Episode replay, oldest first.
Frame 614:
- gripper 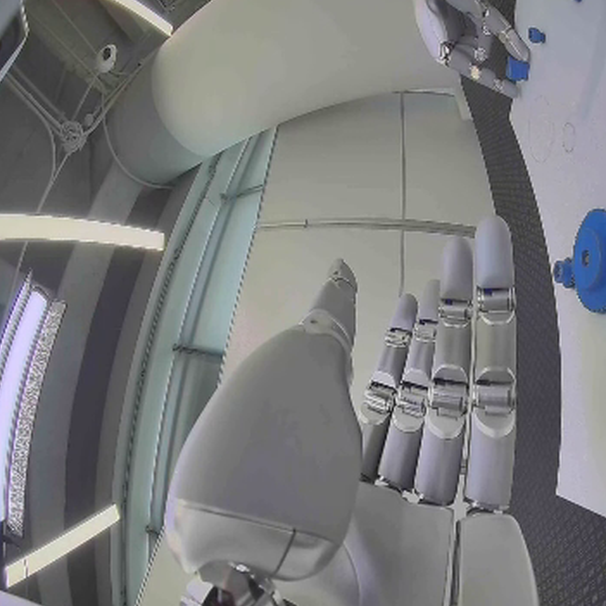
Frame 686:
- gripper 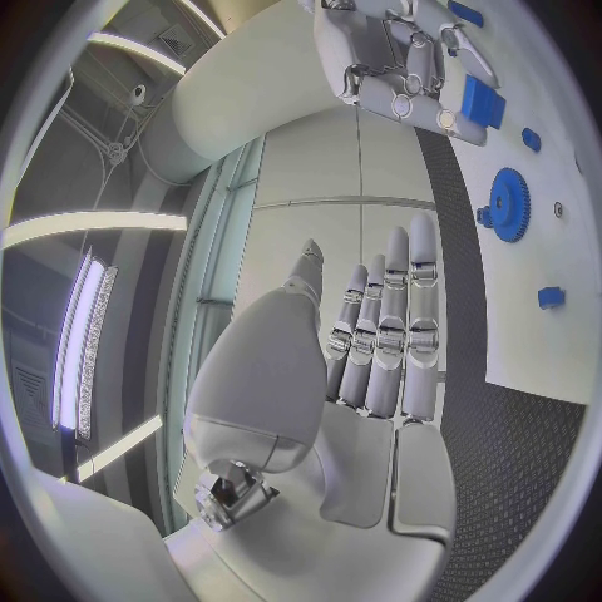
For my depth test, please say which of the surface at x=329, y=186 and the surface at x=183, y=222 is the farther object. the surface at x=183, y=222
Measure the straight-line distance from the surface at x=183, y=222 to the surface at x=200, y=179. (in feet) about 1.6 feet
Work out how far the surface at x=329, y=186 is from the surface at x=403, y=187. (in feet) about 1.7 feet
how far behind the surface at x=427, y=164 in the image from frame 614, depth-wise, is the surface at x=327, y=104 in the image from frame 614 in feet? about 0.6 feet
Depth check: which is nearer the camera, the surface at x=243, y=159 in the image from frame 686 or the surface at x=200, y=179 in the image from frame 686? the surface at x=200, y=179 in the image from frame 686
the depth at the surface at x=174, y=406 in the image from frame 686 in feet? about 4.6 feet
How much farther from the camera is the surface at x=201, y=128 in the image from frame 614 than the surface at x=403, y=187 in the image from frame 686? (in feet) 1.6 feet
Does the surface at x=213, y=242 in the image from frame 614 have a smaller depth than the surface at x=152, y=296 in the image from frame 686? no
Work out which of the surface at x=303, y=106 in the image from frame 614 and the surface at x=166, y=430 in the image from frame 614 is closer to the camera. the surface at x=303, y=106 in the image from frame 614
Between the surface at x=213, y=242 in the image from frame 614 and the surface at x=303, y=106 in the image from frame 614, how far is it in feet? about 3.8 feet
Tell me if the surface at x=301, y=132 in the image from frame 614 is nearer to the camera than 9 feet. yes
